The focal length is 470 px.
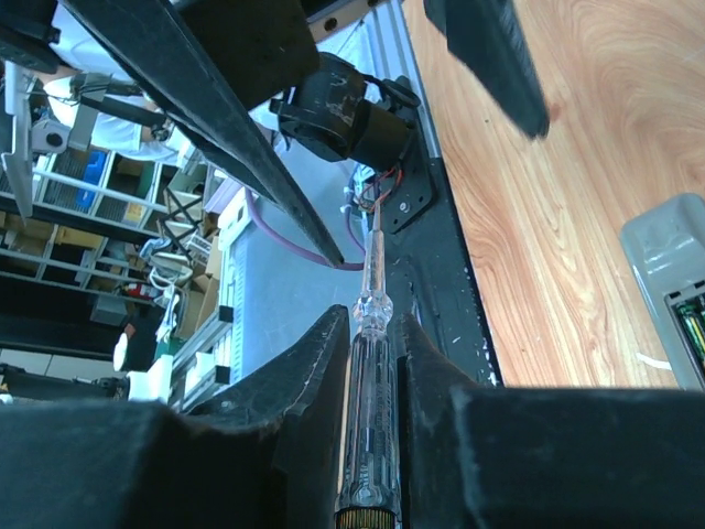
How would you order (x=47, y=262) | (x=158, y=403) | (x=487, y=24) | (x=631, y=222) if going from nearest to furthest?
(x=158, y=403), (x=487, y=24), (x=631, y=222), (x=47, y=262)

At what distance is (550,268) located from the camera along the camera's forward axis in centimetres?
32.8

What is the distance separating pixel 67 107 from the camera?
840mm

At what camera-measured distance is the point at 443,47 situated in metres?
0.52

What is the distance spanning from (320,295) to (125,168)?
415.6 centimetres

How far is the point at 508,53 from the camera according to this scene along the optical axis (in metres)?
0.14

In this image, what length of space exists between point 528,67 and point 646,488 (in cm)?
14.1

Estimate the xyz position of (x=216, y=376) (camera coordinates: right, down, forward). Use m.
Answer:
(-0.217, 0.180, 0.780)

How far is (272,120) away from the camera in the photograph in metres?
0.45

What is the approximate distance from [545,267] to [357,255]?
252 millimetres

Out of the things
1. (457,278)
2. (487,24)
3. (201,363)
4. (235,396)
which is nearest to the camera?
(235,396)

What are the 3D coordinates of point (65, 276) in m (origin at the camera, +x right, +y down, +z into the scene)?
(-2.781, 0.111, 4.814)

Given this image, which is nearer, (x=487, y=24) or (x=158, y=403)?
(x=158, y=403)

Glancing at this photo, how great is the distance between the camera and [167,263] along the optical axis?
336.5cm

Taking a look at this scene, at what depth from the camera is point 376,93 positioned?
594 millimetres

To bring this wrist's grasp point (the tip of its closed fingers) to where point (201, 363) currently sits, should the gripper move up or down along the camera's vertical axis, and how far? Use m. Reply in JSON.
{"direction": "down", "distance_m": 0.163}

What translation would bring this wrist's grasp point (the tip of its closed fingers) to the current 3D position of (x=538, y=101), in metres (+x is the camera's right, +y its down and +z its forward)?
(0.053, -0.069, -0.004)

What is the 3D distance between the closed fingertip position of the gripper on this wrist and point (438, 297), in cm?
27.9

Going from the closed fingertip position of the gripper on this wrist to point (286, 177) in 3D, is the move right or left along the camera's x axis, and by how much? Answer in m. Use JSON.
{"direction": "left", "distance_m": 0.026}

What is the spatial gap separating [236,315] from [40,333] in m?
4.74

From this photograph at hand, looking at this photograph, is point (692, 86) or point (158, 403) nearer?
point (158, 403)

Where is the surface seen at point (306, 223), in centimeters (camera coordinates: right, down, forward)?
(-1.4, -1.3, 14.6)

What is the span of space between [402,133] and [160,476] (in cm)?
48.9

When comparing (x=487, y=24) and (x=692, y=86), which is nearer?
(x=487, y=24)

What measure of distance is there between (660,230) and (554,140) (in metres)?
0.13

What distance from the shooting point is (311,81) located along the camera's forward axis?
0.43 m

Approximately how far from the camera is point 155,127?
140.6 cm
